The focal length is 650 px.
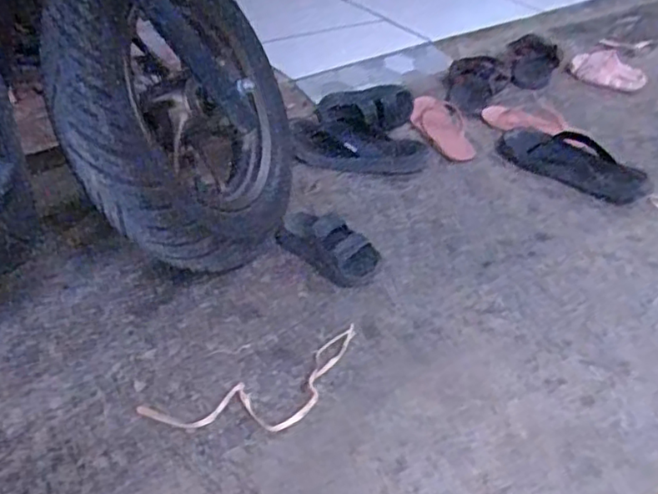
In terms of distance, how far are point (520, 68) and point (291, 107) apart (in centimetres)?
56.7

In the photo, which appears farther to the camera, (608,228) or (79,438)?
(608,228)

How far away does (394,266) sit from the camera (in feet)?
3.348

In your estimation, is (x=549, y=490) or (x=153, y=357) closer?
(x=549, y=490)

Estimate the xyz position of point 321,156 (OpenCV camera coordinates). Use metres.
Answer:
(-0.015, -0.179, 1.276)

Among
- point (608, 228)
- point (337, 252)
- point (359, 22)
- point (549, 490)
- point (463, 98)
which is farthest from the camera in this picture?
point (359, 22)

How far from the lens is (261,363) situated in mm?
860

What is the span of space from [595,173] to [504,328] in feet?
1.595

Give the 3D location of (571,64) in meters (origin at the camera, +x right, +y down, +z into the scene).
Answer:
(0.592, -0.445, 1.574)

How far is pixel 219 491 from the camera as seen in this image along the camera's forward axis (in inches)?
27.96

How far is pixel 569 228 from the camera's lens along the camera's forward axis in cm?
111.8

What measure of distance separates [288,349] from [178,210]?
0.779ft

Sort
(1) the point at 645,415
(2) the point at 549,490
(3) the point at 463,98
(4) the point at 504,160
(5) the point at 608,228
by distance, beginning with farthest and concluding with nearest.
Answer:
(3) the point at 463,98 → (4) the point at 504,160 → (5) the point at 608,228 → (1) the point at 645,415 → (2) the point at 549,490

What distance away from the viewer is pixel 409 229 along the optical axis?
3.615 feet

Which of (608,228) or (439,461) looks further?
(608,228)

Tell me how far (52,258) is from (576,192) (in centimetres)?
91.7

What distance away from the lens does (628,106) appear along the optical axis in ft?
4.763

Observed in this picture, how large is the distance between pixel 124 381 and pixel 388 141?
728mm

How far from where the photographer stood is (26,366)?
2.828 ft

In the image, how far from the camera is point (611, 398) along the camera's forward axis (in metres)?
0.822

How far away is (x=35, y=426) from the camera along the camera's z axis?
0.779m

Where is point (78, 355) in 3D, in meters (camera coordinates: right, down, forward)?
(-0.340, 0.147, 0.878)

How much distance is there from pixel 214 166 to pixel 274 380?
1.257 ft
